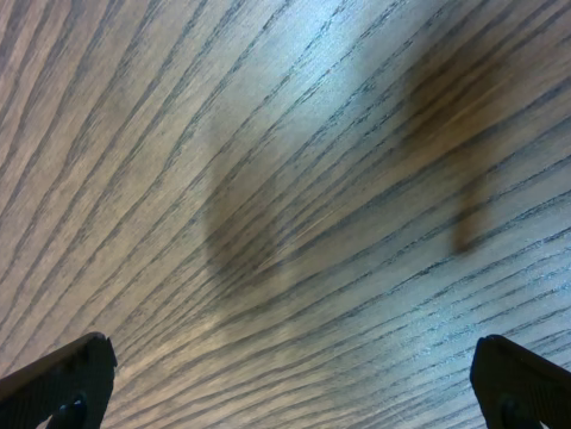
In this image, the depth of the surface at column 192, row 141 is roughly 0.126 m.
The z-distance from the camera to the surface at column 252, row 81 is 0.113 m.
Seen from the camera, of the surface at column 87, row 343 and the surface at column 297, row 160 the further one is the surface at column 297, row 160.
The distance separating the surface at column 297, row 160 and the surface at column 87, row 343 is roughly 0.073 m.
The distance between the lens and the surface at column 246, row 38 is 0.109 m.
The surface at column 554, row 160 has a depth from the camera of 0.099 m.
